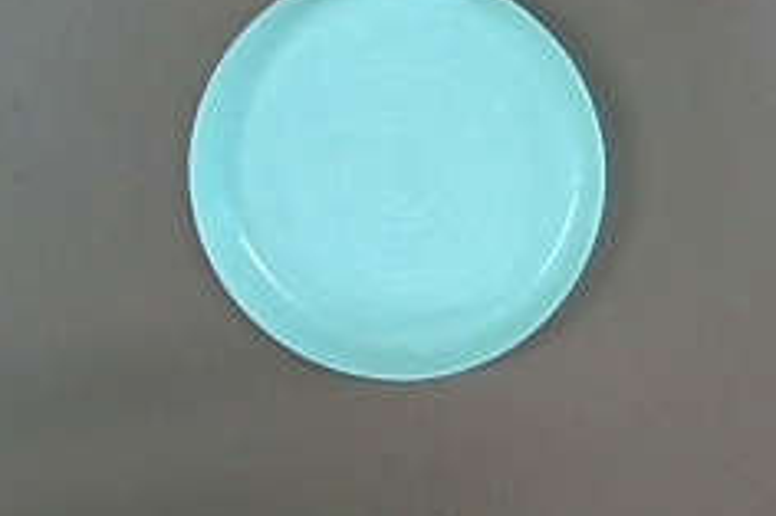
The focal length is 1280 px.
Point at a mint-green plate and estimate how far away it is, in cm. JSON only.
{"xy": [392, 162], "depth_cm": 57.7}
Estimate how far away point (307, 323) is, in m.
0.582
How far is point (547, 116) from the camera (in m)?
0.574
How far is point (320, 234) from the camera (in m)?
0.580
